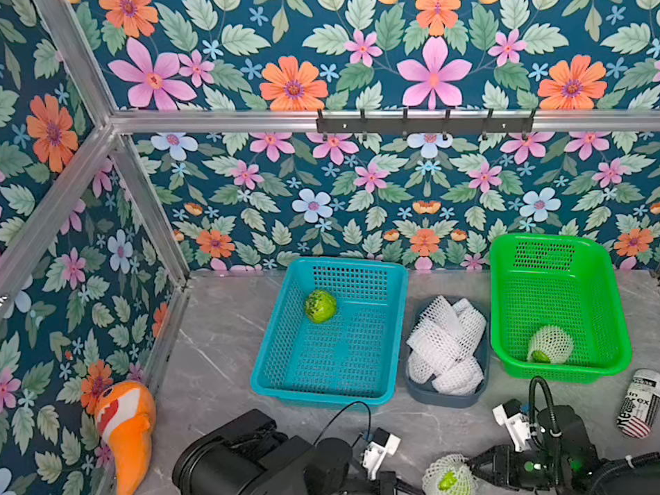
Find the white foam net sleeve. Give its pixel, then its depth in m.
(559, 345), 0.999 m
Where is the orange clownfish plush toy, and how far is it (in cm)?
(126, 413), 90.1 cm
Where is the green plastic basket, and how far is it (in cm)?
(557, 313), 113.7 cm
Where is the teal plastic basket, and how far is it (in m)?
(354, 357), 1.066 m
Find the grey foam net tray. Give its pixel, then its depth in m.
(482, 351), 1.047 m
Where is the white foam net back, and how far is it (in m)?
(443, 342), 1.028 m
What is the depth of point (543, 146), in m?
1.01
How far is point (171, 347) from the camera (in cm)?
110.9
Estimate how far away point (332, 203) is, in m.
1.11
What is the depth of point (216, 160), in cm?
102.3
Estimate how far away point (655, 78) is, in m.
0.91
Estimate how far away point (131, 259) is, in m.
1.07
